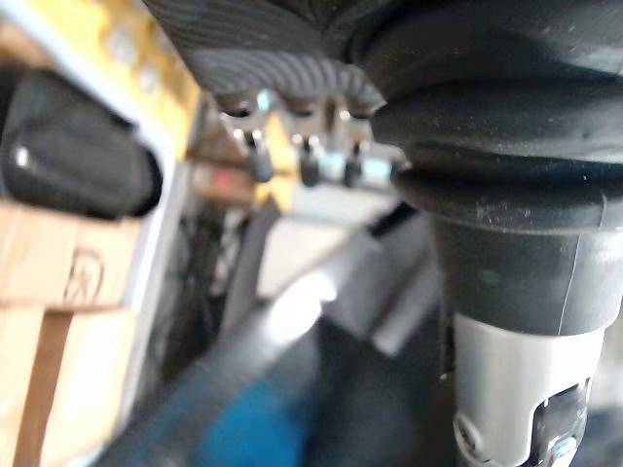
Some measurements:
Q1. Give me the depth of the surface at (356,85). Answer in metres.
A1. 0.091 m

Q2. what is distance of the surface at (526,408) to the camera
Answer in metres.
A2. 0.062 m

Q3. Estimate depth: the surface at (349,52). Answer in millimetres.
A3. 65 mm

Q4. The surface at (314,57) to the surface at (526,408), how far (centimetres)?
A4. 9.6 cm

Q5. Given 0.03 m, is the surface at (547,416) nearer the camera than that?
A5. Nope

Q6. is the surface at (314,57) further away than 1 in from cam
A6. Yep

